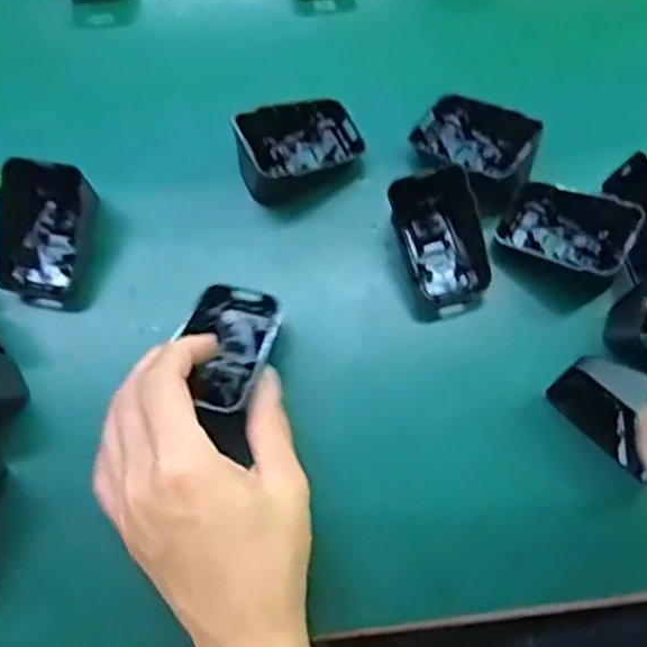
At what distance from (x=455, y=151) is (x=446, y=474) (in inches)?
7.23

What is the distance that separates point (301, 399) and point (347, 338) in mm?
42

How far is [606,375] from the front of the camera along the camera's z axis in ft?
1.101

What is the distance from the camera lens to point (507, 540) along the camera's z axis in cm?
38.8

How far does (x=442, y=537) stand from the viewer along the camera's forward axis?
15.57 inches

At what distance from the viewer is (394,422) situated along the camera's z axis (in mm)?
404

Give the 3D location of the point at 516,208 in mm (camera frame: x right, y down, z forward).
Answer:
(108, -65, 402)

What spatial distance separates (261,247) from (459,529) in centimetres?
18.8

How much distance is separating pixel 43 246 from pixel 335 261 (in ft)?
0.525

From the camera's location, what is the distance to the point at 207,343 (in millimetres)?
348

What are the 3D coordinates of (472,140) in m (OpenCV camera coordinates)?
(0.086, -0.105, 0.412)

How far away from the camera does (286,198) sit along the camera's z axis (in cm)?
41.4

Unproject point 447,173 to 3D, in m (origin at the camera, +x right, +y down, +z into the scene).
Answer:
(0.064, -0.078, 0.371)

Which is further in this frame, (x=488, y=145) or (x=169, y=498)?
(x=488, y=145)

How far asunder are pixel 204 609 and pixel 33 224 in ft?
0.723

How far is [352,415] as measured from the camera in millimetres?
405

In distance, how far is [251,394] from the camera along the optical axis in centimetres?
34.9

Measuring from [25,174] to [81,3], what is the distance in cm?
15.6

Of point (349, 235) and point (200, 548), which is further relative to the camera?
point (349, 235)

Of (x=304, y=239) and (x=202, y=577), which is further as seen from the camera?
(x=304, y=239)

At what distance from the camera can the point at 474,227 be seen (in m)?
0.378
